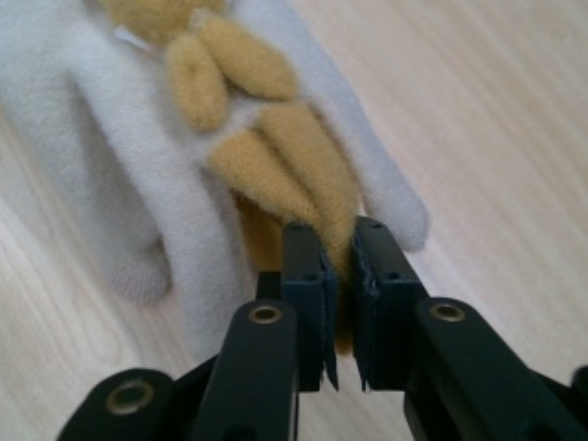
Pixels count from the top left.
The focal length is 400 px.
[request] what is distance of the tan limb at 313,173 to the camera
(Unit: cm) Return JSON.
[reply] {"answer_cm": 9.4}
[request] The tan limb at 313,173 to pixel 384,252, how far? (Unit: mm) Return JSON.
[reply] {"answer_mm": 25}
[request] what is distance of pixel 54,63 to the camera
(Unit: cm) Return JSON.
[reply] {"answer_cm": 9.6}
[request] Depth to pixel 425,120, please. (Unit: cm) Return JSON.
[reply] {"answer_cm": 21.0}
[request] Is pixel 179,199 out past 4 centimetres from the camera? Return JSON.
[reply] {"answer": true}
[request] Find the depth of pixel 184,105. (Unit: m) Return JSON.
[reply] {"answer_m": 0.094}
